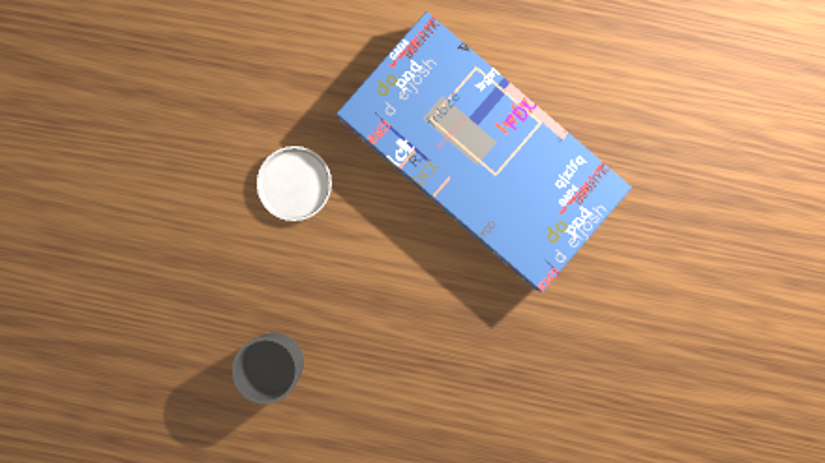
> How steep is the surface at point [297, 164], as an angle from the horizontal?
About 1°
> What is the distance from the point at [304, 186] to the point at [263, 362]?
About 15.1 cm
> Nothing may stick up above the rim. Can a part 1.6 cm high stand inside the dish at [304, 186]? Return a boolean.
False
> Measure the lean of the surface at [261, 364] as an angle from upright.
About 90°
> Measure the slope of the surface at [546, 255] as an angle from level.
About 0°
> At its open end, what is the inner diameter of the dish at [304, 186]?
About 5.9 cm
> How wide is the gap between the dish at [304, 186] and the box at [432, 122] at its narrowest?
About 3.4 cm
